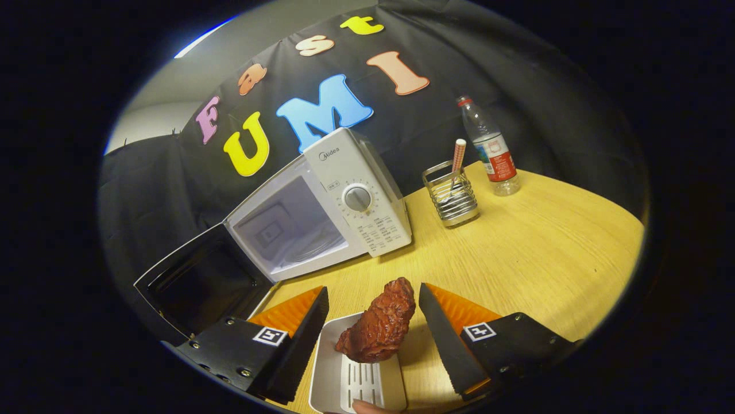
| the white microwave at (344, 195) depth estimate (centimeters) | 27.5 |
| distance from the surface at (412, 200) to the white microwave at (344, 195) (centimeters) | 30.6 |
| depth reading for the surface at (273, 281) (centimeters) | 40.3 |
